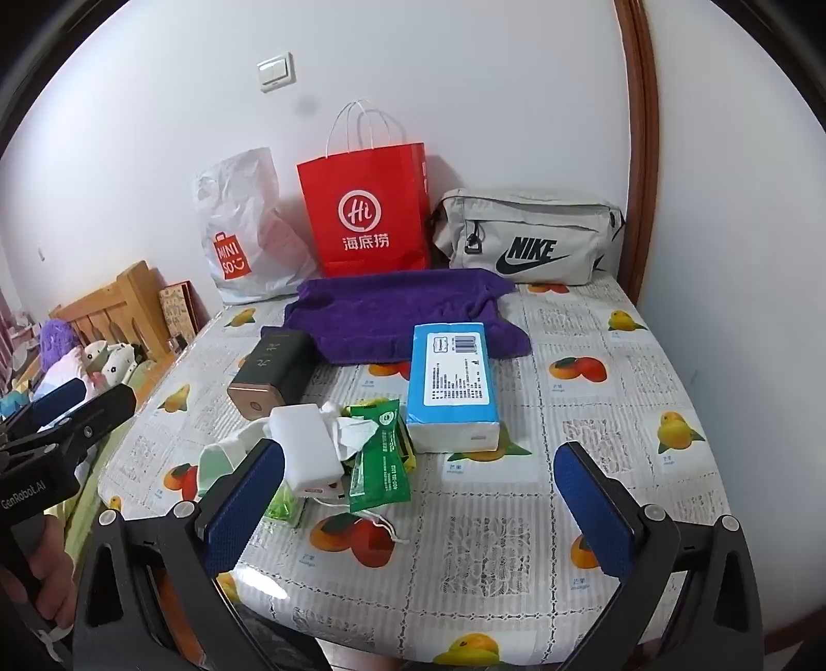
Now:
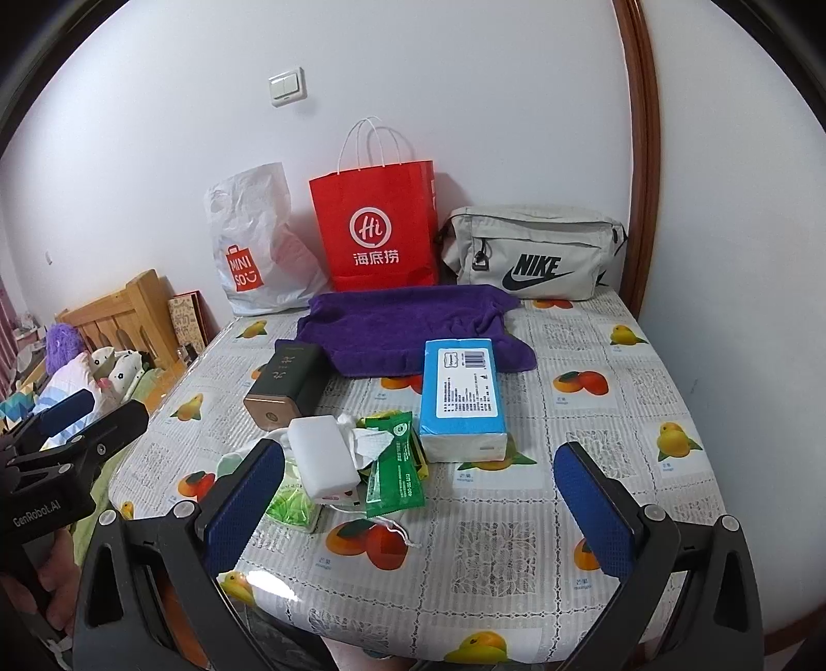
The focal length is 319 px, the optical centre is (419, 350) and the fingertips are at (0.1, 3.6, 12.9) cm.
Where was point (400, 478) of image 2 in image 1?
[385, 470]
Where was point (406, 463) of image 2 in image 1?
[392, 454]
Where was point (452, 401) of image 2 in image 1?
[441, 388]
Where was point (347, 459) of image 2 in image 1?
[330, 449]
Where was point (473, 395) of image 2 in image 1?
[463, 381]
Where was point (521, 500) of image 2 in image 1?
[515, 494]
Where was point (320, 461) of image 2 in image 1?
[303, 451]
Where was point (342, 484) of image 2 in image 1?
[325, 476]
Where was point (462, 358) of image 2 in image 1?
[452, 343]
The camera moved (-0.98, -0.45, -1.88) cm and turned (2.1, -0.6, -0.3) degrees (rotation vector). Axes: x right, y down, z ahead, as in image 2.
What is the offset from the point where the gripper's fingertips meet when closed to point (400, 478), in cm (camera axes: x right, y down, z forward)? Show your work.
Same point in image 1: (385, 470)
Lens distortion: too large to triangulate
Depth ≈ 28.3 cm
Right of the camera ≈ -1.8 cm
Down from the camera ≈ 12.0 cm
Offset = (right, down, depth) - fingertips = (-1.8, 12.0, 28.3) - (0.1, 3.6, 12.9) = (-1.9, 8.4, 15.4) cm
Would the fingertips close on that exact spot? no
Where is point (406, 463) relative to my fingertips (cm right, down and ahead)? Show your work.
Same point in image 1: (392, 454)
Lens distortion: small
Corrected for the turn = (392, 454) rotated by (-2.1, 0.6, 0.3) degrees = (394, 467)
Disparity in x = 394 - 406 = -12 px
Pixels from centre = 394 - 419 = -25 px
Depth = (focal length * move right - pixels from centre * move ahead) / disparity = (319 * (-0.98) - (-25) * (-1.88)) / (-12) = (-312.62 - 47) / (-12) = -359.62 / (-12) = 30.0 cm
Right of the camera ≈ -1.3 cm
Down from the camera ≈ 11.1 cm
Offset = (right, down, depth) - fingertips = (-1.3, 11.1, 30.0) - (0.1, 3.6, 12.9) = (-1.4, 7.5, 17.1) cm
Would the fingertips close on that exact spot? no
